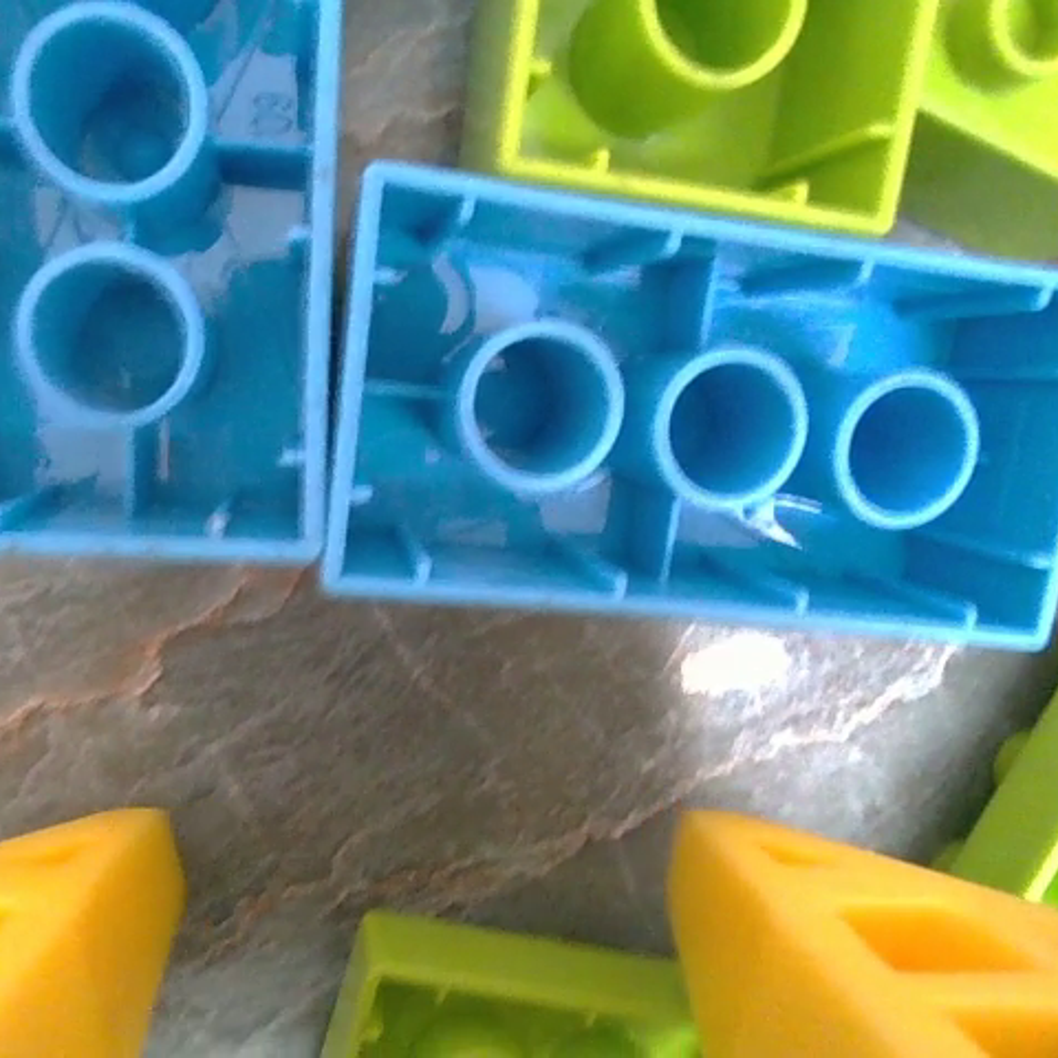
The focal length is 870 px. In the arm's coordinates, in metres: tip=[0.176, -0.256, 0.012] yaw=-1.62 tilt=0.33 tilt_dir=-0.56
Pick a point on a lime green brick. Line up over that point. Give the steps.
Lime green brick: at (505, 1003)
Spot straight below the gripper: (412, 837)
Gap right in the image ≈ 0.008 m
Gap up in the image ≈ -0.015 m
Image right, in the arm's axes = (cos(yaw), sin(yaw)) = (cos(-1.62), sin(-1.62)) = (-0.049, -0.999)
Image up, in the arm's axes = (-sin(yaw), cos(yaw)) = (0.999, -0.049)
Move = gap right × image right + gap up × image up = 0.008 × (-0.049, -0.999) + (-0.015) × (0.999, -0.049) = (-0.015, -0.007) m
New position = tip + move = (0.176, -0.256) + (-0.015, -0.007) = (0.161, -0.263) m
Length of the move = √((-0.015)² + (-0.007)²) = 0.017 m
Already lined up (within 0.02 m)? 0.017 < 0.02, so yes
